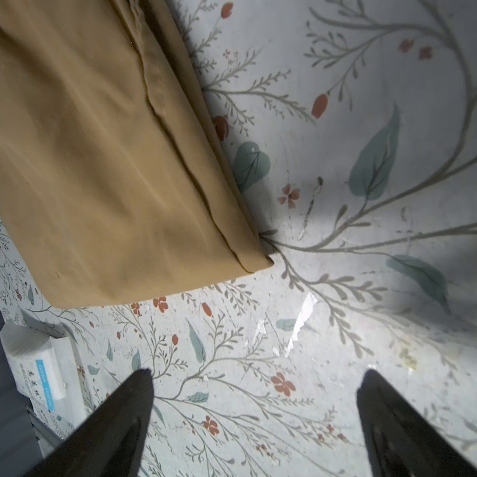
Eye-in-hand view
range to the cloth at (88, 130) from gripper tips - 160 mm.
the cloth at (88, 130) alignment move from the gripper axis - Left: 98 mm, then up: 67 mm.
